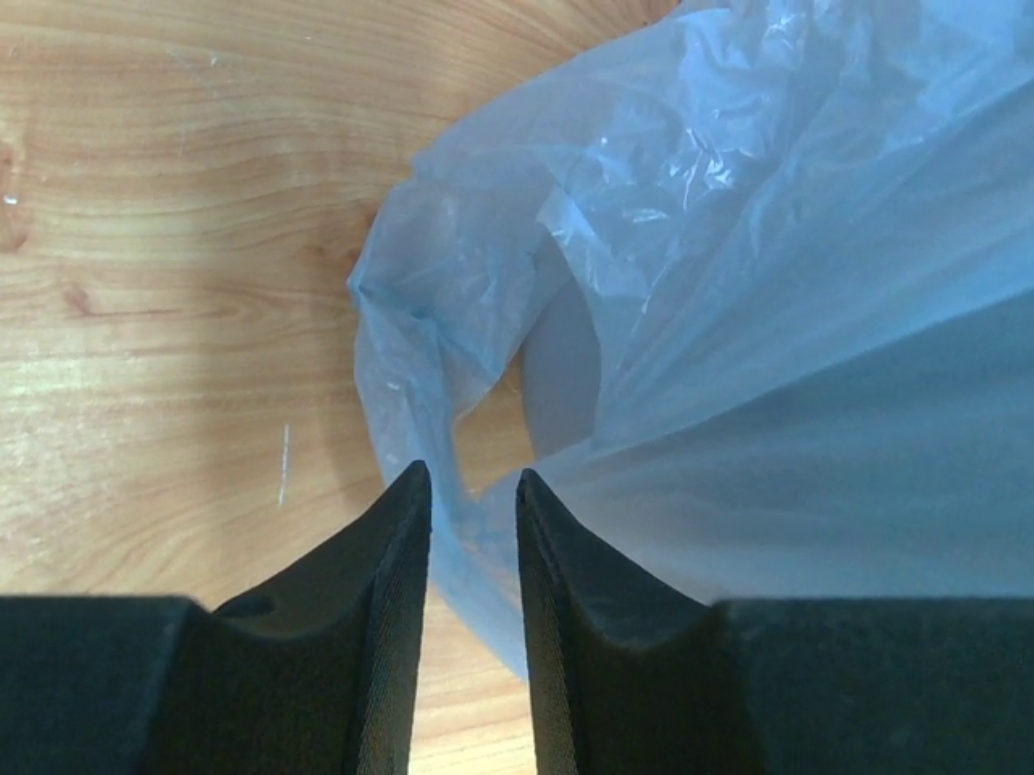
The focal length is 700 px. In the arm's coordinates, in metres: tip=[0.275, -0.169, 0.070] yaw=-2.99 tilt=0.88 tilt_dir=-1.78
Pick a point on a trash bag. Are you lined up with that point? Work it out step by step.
Trash bag: at (815, 186)
Where the gripper would land, going straight down: (397, 447)
Gap right in the picture: about 0.124 m
Gap up in the picture: about 0.080 m
Picture right, in the arm's axes = (cos(yaw), sin(yaw)) = (cos(-2.99), sin(-2.99)) = (-0.989, -0.151)
Picture up, in the arm's axes = (-sin(yaw), cos(yaw)) = (0.151, -0.989)
Move = gap right * picture right + gap up * picture up = 0.124 * (-0.989, -0.151) + 0.080 * (0.151, -0.989) = (-0.111, -0.098) m
New position = tip + move = (0.275, -0.169) + (-0.111, -0.098) = (0.164, -0.267) m
Length of the move = sqrt((-0.111)^2 + (-0.098)^2) = 0.148 m
Lined up (within 0.02 m)? 0.148 >= 0.02, so no
